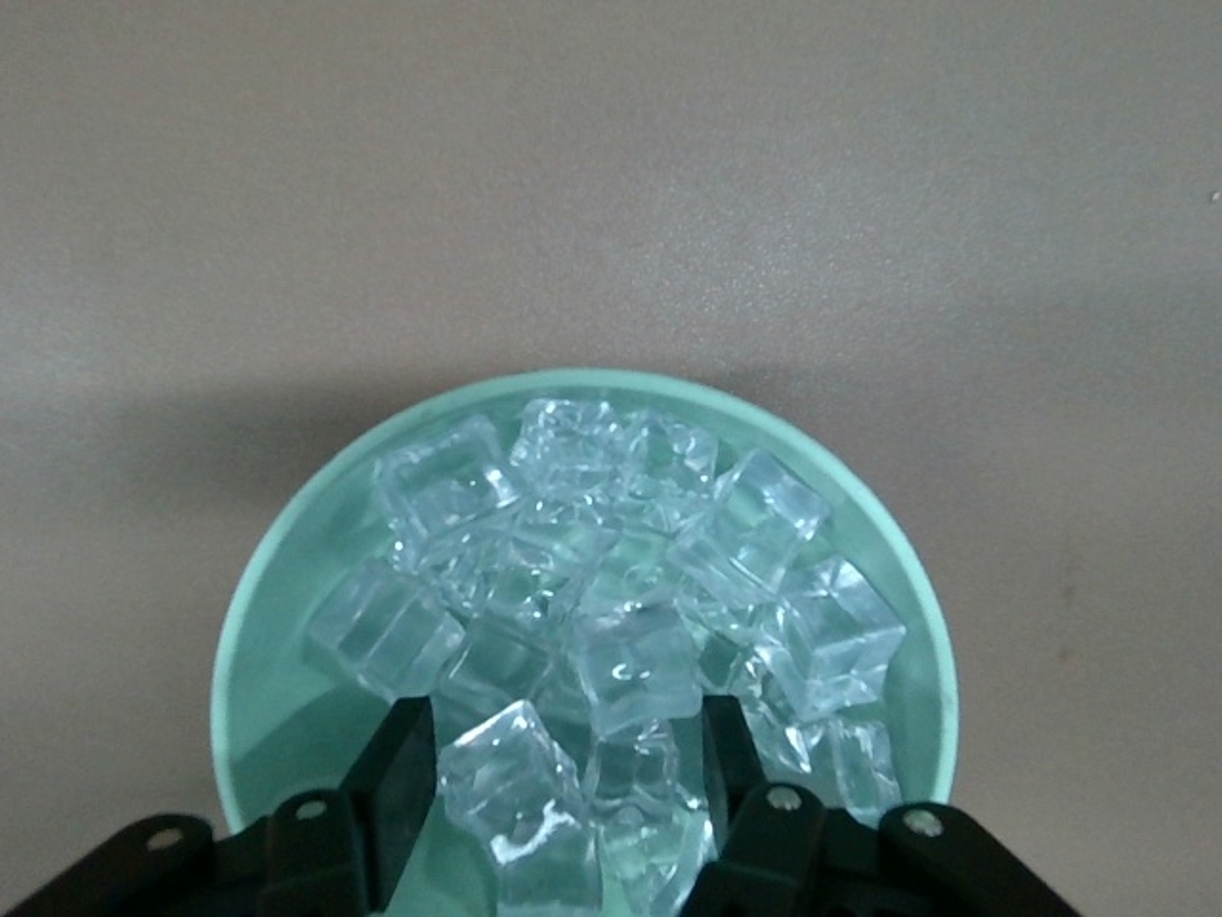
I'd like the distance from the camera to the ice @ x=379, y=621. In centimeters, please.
15.8 centimeters, roughly.
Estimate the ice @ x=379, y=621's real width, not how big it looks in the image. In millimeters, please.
Looks like 28 millimeters.
